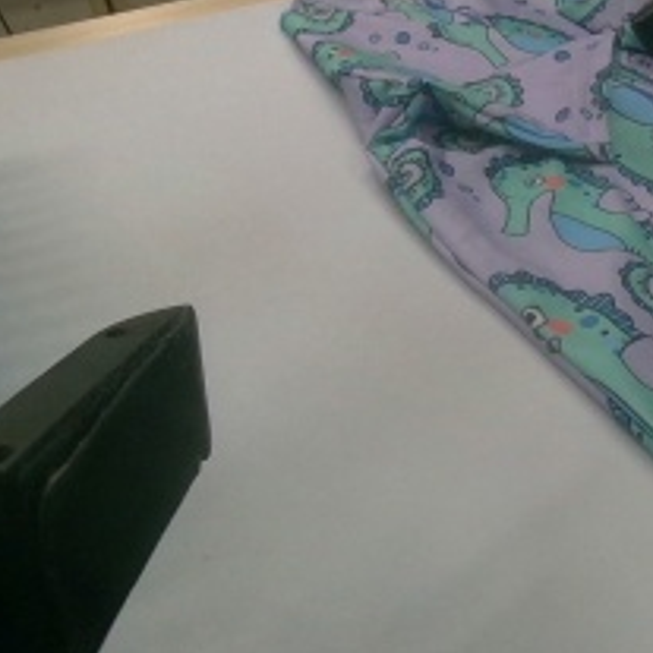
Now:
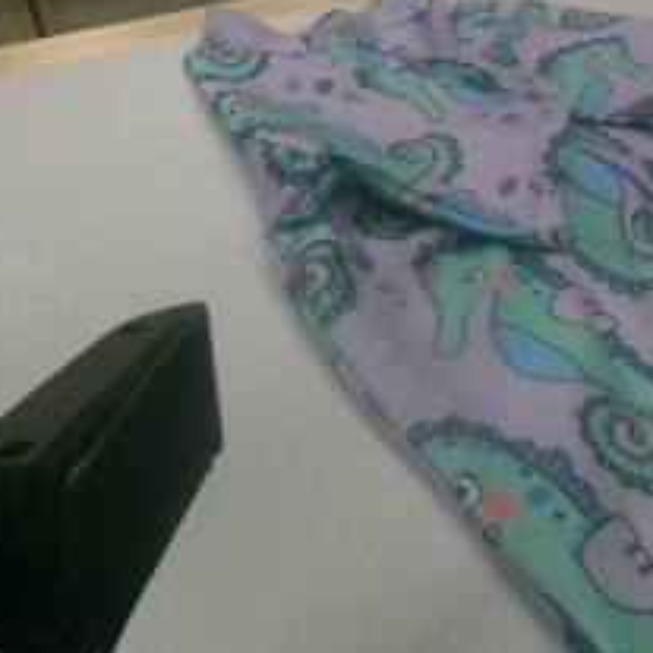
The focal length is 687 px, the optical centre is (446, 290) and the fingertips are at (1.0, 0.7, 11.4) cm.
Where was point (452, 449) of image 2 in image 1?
[522, 291]
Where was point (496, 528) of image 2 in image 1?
[557, 339]
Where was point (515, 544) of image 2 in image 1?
[572, 349]
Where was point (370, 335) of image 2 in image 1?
[455, 218]
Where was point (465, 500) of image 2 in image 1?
[533, 323]
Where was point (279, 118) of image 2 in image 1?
[370, 60]
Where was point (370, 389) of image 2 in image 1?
[457, 252]
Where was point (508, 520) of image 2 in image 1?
[567, 335]
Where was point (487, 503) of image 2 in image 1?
[550, 324]
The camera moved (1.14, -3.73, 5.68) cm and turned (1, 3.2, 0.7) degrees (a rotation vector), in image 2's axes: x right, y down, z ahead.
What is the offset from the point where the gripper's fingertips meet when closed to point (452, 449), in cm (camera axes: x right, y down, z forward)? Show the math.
In image 1: (522, 291)
Lens distortion: small
Corrected for the turn = (522, 291) rotated by (-1, -3.2, -0.7) degrees = (483, 302)
Disparity in y = 302 - 449 = -147 px
Pixels from centre = 302 - 290 = 12 px
Depth = (focal length × move down - pixels from centre × move ahead) / disparity = (687 × (-3.73) - 12 × 5.68) / (-147) = (-2562.51 - 68.16) / (-147) = -2630.67 / (-147) = 17.9 cm
Right of the camera = (x - centre x) × depth / focal length = (452 - 446) × 17.9 / 687 = 0.2 cm
Down from the camera = (y - centre y) × depth / focal length = (449 - 290) × 17.9 / 687 = 4.1 cm
From the fingertips = (right, down, depth) - fingertips = (0.2, 4.1, 17.9) - (1.0, 0.7, 11.4) = (-0.8, 3.4, 6.5) cm
Between the fingers? no
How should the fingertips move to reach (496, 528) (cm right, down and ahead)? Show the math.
In image 1: (557, 339)
Lens distortion: small
Corrected for the turn = (557, 339) rotated by (-1, -3.2, -0.7) degrees = (519, 350)
Disparity in y = 350 - 528 = -178 px
Pixels from centre = 350 - 290 = 60 px
Depth = (focal length × move down - pixels from centre × move ahead) / disparity = (687 × (-3.73) - 60 × 5.68) / (-178) = (-2562.51 - 340.8) / (-178) = -2903.31 / (-178) = 16.3 cm
Right of the camera = (x - centre x) × depth / focal length = (496 - 446) × 16.3 / 687 = 1.2 cm
Down from the camera = (y - centre y) × depth / focal length = (528 - 290) × 16.3 / 687 = 5.6 cm
From the fingertips = (right, down, depth) - fingertips = (1.2, 5.6, 16.3) - (1.0, 0.7, 11.4) = (0.2, 4.9, 4.9) cm
Between the fingers? no
